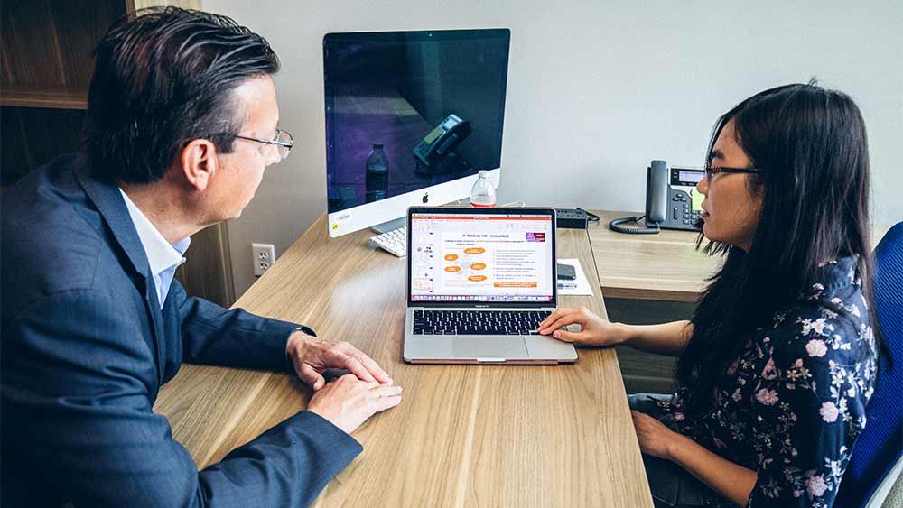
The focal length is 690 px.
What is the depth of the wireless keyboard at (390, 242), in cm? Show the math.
Endpoints: (369, 241), (406, 241)
Real size: about 10.1 cm
Size in pixels = 406 - 369 = 37 px
Distance from the camera = focal length * real size / size in pixels = 690 * 10.1 / 37 = 188.4 cm
